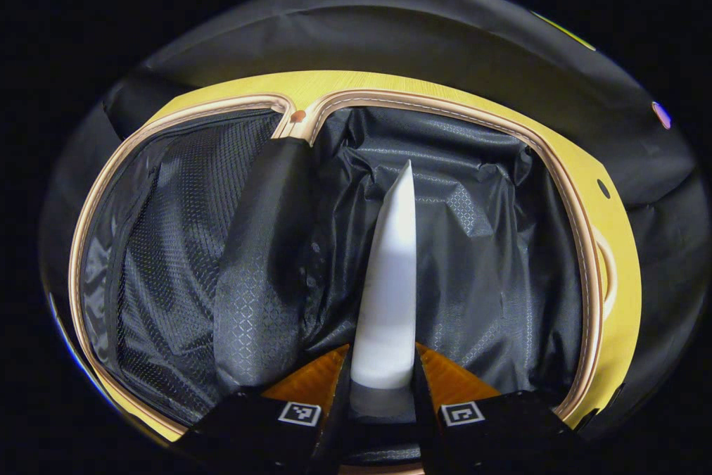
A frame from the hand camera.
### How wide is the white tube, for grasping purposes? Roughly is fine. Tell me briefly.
In reality, the white tube is 3 cm wide.

